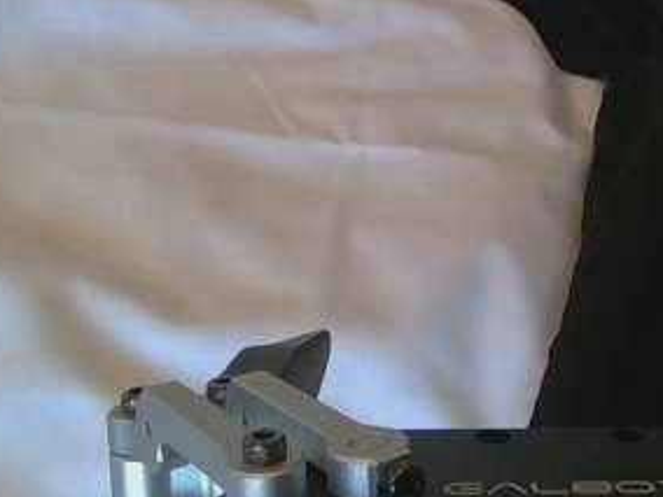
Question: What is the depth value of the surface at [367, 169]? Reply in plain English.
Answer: Looks like 14.1 in.

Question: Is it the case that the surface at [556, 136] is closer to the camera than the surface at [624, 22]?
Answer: Yes.

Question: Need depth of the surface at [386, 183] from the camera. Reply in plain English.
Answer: Estimated at 14.0 in.

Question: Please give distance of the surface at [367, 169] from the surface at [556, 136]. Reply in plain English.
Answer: Best guess: 3.8 in.

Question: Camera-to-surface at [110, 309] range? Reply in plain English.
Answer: Around 11.5 in.

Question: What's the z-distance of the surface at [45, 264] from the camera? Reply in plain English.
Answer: About 11.9 in.

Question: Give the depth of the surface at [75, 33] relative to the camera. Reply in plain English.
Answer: The depth is 15.3 in.

